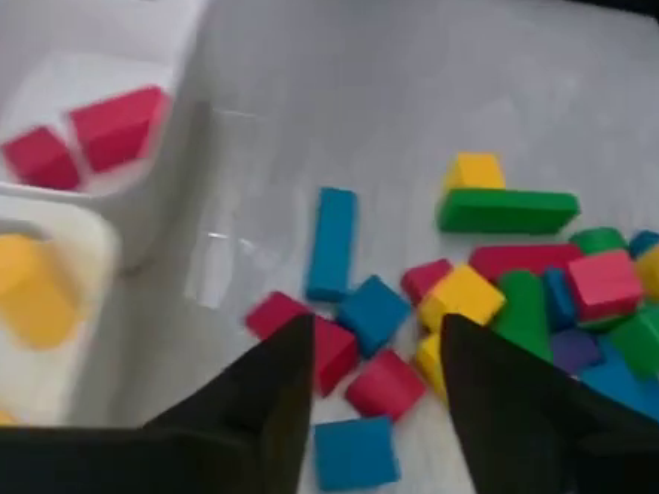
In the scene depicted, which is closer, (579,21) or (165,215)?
(165,215)

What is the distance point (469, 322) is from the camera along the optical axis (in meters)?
0.10

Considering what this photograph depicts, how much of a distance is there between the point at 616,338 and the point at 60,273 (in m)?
0.30

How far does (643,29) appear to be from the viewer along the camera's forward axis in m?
0.53

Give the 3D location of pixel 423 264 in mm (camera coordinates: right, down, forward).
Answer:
(61, 11, 316)

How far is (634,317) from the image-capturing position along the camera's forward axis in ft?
0.89

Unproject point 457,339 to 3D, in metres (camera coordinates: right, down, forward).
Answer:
(0.024, 0.018, 0.091)

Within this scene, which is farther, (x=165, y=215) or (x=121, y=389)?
(x=165, y=215)

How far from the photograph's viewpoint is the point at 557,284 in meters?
0.29

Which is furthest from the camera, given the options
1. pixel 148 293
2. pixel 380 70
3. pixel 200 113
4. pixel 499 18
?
pixel 499 18

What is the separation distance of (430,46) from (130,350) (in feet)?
1.21

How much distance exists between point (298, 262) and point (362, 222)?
55 millimetres

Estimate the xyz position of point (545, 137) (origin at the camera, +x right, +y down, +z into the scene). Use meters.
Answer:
(0.180, -0.091, 0.406)

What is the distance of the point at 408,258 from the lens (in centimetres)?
31.7

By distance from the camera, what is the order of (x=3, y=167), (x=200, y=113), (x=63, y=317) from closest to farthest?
(x=63, y=317)
(x=3, y=167)
(x=200, y=113)

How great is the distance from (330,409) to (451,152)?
0.22 meters

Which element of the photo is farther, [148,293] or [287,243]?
[287,243]

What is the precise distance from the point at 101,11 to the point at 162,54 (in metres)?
0.05

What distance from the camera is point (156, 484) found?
3.6 cm

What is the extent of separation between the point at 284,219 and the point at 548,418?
10.45 inches

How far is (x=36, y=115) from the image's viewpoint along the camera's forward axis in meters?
0.32

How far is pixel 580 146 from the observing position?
1.335ft

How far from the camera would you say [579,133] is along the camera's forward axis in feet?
1.37
